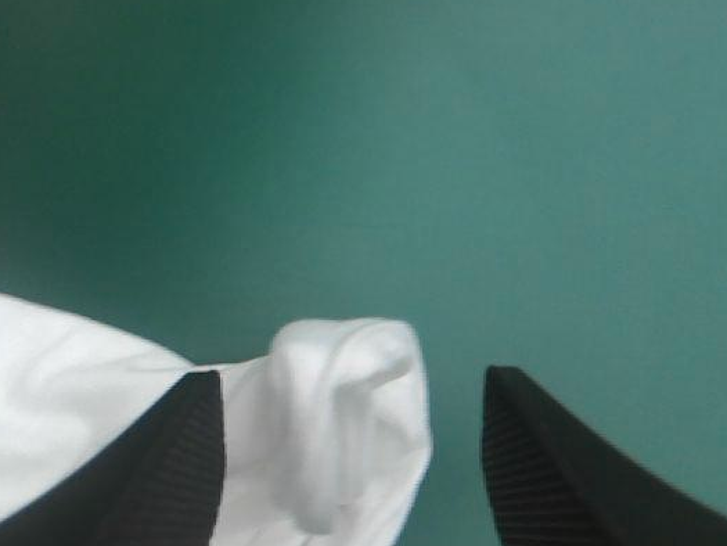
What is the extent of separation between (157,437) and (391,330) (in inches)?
5.13

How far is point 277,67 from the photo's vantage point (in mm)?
234

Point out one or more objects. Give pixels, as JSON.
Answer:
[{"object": "T-shirt", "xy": [346, 424]}]

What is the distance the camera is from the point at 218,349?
0.220 meters

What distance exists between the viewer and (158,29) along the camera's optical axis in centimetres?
23.3

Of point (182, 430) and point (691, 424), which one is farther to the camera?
point (691, 424)

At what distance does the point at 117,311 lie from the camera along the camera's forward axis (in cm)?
21.9

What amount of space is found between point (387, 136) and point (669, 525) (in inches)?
6.96

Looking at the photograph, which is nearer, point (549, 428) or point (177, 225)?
point (549, 428)

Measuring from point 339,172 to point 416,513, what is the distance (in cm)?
11.2

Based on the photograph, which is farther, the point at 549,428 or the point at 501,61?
the point at 501,61

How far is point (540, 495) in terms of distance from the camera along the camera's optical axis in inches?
3.71

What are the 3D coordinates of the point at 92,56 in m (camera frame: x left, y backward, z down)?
(0.093, -0.230, -0.075)

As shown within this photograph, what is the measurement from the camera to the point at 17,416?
206mm

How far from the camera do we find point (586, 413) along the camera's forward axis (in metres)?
0.226

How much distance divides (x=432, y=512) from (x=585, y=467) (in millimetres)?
140

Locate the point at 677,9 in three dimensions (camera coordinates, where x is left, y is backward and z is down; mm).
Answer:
(-113, -248, -95)

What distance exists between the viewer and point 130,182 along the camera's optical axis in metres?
0.225
